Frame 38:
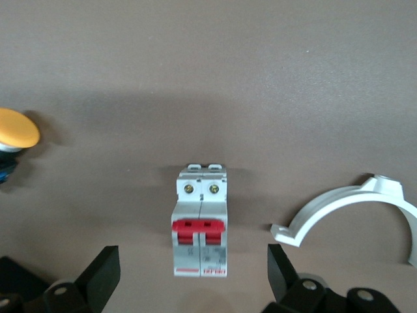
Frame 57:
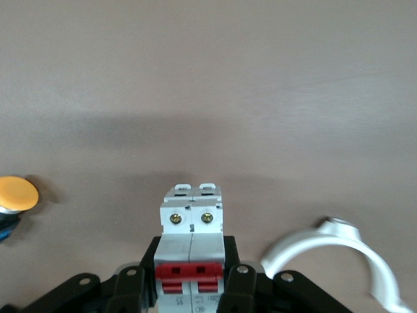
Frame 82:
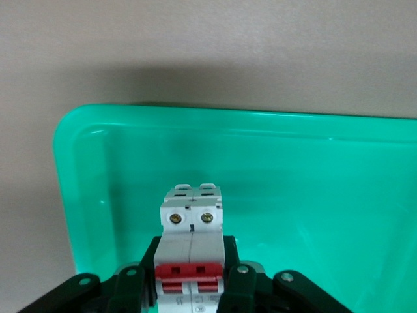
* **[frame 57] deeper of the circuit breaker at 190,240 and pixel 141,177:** pixel 141,177
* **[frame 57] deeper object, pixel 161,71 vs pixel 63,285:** pixel 161,71
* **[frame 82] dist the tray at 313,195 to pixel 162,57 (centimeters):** 16.6
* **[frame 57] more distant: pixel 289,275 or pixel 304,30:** pixel 304,30
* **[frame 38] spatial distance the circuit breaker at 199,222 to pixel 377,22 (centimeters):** 19.3
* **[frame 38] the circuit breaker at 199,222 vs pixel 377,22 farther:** pixel 377,22
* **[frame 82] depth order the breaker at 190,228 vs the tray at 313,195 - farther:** tray
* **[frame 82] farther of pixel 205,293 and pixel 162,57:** pixel 162,57
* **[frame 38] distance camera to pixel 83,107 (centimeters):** 20.9
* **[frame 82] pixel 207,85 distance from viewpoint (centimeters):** 18.7
